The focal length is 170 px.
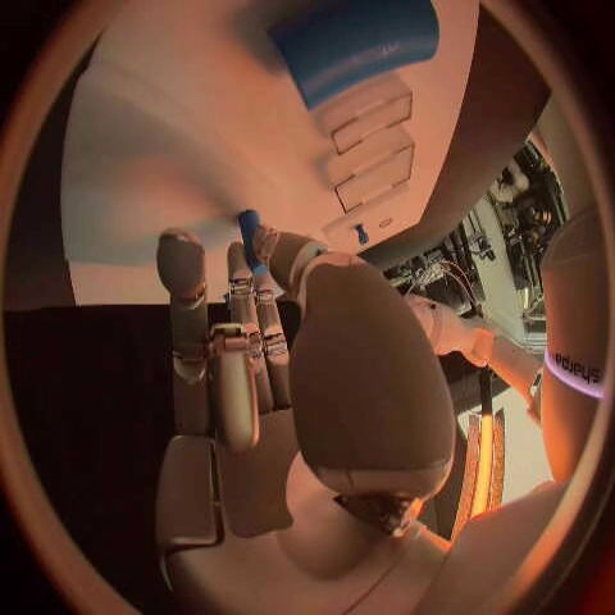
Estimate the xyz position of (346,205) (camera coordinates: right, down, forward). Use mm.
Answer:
(37, -71, 139)

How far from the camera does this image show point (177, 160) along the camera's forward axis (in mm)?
67

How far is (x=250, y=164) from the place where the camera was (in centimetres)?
9.4

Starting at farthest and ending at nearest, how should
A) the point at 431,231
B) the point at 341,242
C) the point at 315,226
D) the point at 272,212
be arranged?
the point at 431,231 > the point at 341,242 > the point at 315,226 > the point at 272,212

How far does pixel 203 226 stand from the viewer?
4.75 inches

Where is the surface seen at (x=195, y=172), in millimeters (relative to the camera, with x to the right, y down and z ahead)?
(-66, -64, 79)

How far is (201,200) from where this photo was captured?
10.0 centimetres

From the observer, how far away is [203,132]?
62mm

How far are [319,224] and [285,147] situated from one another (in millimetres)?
105

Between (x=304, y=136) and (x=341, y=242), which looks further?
(x=341, y=242)

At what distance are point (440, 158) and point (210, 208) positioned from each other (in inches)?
9.09

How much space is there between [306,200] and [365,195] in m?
0.054

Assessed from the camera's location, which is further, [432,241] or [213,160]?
[432,241]

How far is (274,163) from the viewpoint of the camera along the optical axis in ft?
0.330

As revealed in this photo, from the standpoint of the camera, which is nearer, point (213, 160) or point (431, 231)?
point (213, 160)

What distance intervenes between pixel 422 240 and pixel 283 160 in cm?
50.2

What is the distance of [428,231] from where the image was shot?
0.368m

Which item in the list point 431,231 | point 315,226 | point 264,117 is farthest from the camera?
point 431,231

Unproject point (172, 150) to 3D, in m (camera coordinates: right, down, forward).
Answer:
(-0.070, -0.066, 0.060)

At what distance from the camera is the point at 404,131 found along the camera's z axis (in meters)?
0.085

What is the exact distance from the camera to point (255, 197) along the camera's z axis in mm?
122

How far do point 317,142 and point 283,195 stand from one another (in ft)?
0.151

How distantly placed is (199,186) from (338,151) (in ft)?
0.304
